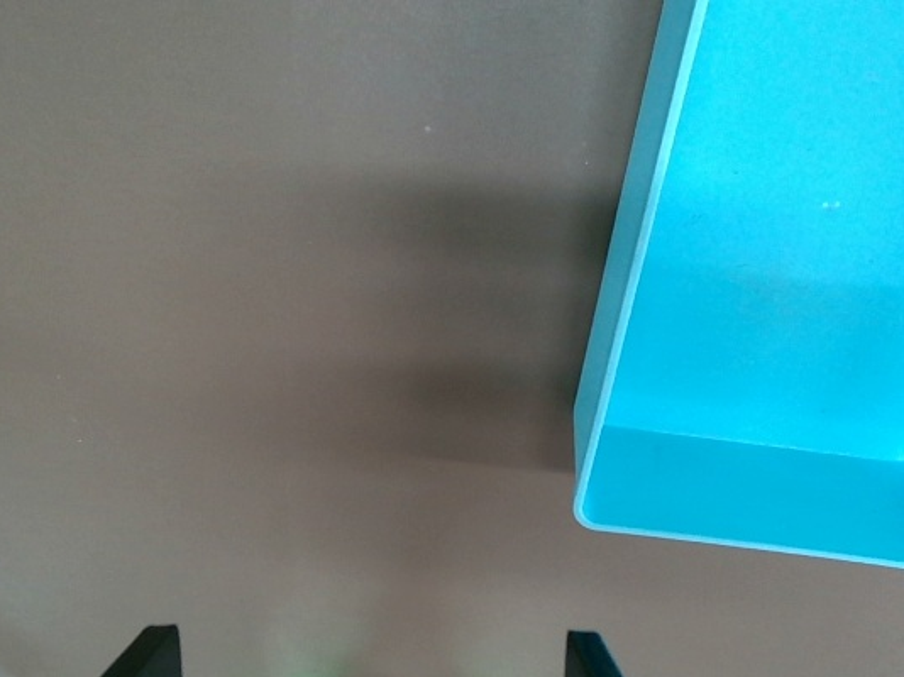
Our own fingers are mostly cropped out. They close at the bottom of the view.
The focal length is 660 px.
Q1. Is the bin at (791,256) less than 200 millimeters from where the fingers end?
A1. No

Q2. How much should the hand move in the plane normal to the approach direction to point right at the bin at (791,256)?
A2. 220 millimeters to the right, 121 millimeters up

